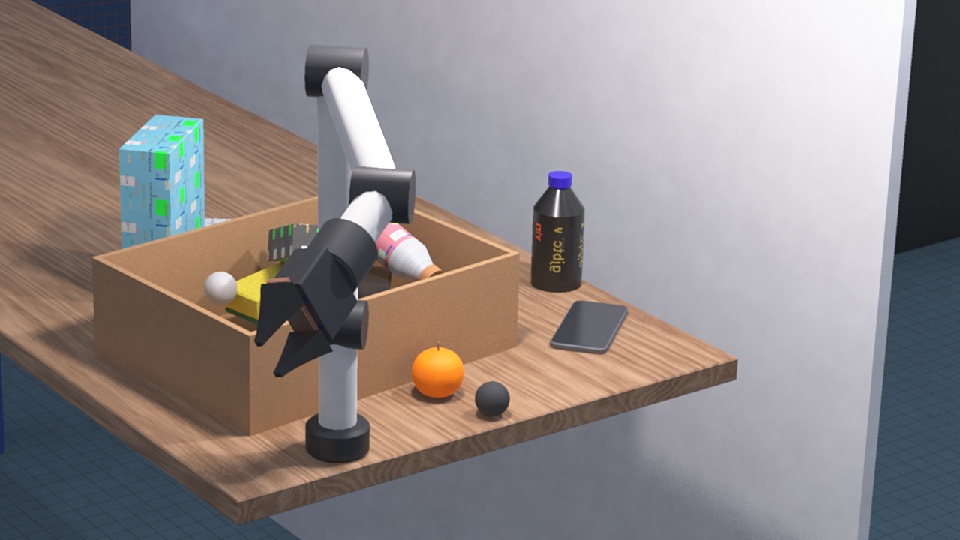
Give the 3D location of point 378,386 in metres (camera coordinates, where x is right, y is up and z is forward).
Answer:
(-0.116, -0.133, 3.022)

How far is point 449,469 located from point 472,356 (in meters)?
1.04

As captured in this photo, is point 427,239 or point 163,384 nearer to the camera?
point 163,384

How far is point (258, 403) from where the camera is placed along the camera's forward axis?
2.90 metres

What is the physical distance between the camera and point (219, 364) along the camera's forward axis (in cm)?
292.2

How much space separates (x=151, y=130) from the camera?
10.631 ft

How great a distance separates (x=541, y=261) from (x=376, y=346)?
1.257 ft

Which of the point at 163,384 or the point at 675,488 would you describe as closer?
the point at 163,384

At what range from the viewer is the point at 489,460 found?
4.03 meters

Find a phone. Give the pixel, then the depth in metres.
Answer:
[589,327], 3.201 metres

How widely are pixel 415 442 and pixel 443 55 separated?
1129 millimetres

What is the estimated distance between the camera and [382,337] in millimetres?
3003

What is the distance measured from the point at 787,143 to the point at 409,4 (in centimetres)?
83.6

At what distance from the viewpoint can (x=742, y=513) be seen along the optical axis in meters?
3.55

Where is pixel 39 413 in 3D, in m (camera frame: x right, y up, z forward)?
(-0.837, -0.273, 5.015)

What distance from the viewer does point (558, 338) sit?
124.66 inches

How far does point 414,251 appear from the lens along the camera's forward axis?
314.0 centimetres

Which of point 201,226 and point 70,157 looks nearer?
point 201,226
